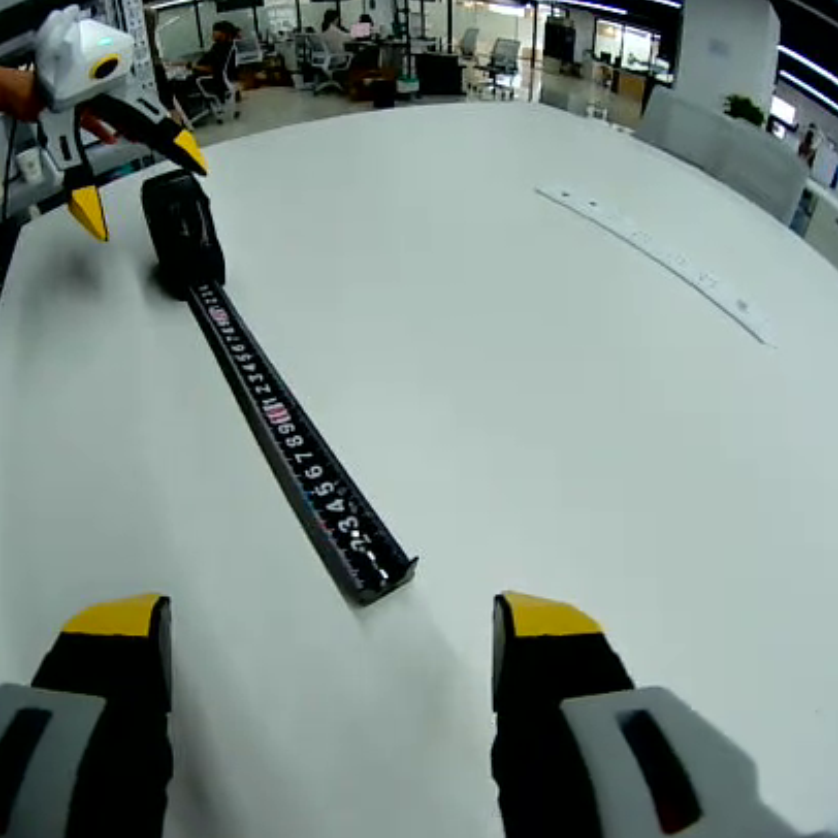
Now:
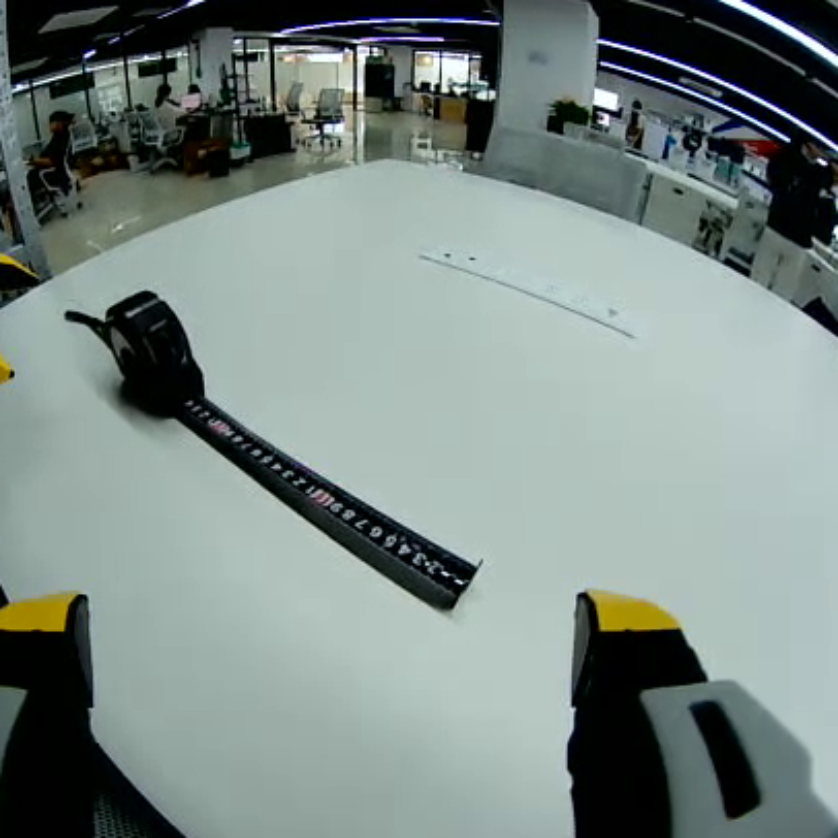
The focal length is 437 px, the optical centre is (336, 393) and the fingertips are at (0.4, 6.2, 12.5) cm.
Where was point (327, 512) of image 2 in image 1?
[271, 433]
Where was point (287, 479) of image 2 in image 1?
[251, 383]
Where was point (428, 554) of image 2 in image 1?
[362, 521]
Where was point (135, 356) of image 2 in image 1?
[157, 230]
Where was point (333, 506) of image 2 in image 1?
[283, 426]
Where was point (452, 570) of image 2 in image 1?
[380, 554]
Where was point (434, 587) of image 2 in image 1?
[348, 569]
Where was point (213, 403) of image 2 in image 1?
[225, 292]
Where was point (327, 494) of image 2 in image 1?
[285, 410]
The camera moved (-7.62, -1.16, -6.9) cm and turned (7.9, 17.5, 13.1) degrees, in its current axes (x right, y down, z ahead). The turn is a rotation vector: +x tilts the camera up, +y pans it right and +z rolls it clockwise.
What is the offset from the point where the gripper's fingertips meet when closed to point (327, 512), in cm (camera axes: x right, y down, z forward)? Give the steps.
Same point in image 1: (271, 433)
Lens distortion: small
Without the rotation = (271, 433) rotated by (-7.9, -17.5, -13.1) degrees = (141, 534)
Disparity in x = 141 − 327 = -186 px
Pixels from centre = 141 − 336 = -195 px
Depth = (focal length × move right − pixels from centre × move ahead) ÷ disparity = (437 × (-7.62) − (-195) × (-6.9)) ÷ (-186) = (-3329.94 − 1345.5) ÷ (-186) = -4675.44 ÷ (-186) = 25.1 cm
Right of the camera ≈ -0.6 cm
Down from the camera ≈ 7.1 cm
Offset = (right, down, depth) − fingertips = (-0.6, 7.1, 25.1) − (0.4, 6.2, 12.5) = (-1.0, 0.9, 12.6) cm
If I closed now, would that point be between the fingertips? no
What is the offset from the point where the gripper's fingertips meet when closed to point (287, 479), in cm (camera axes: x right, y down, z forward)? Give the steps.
Same point in image 1: (251, 383)
Lens distortion: small
Without the rotation = (251, 383) rotated by (-7.9, -17.5, -13.1) degrees = (105, 485)
Disparity in x = 105 − 287 = -182 px
Pixels from centre = 105 − 336 = -231 px
Depth = (focal length × move right − pixels from centre × move ahead) ÷ disparity = (437 × (-7.62) − (-231) × (-6.9)) ÷ (-182) = (-3329.94 − 1593.9) ÷ (-182) = -4923.84 ÷ (-182) = 27.1 cm
Right of the camera = (x − centre x) × depth ÷ focal length = (287 − 336) × 27.1 ÷ 437 = -3.0 cm
Down from the camera = (y − centre y) × depth ÷ focal length = (479 − 393) × 27.1 ÷ 437 = 5.3 cm
Offset = (right, down, depth) − fingertips = (-3.0, 5.3, 27.1) − (0.4, 6.2, 12.5) = (-3.4, -0.9, 14.6) cm
If I closed now, would that point be between the fingertips? no
